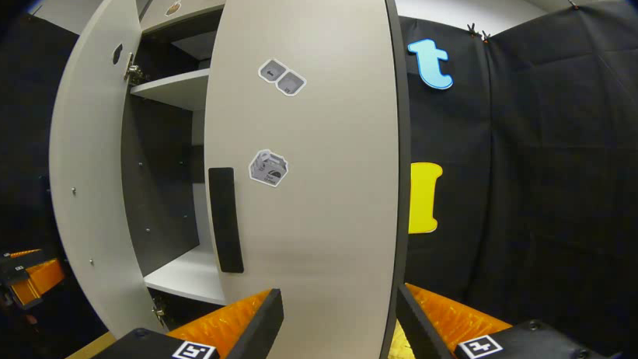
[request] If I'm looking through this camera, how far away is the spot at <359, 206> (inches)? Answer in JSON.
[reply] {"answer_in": 12.3}
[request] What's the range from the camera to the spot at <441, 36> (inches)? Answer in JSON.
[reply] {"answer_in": 35.8}
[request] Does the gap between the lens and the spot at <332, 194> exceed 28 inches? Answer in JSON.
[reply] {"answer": false}
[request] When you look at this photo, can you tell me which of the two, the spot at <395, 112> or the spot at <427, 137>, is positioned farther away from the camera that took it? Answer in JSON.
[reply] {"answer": "spot at <427, 137>"}
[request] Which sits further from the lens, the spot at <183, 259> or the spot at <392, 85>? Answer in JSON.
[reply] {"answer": "spot at <183, 259>"}
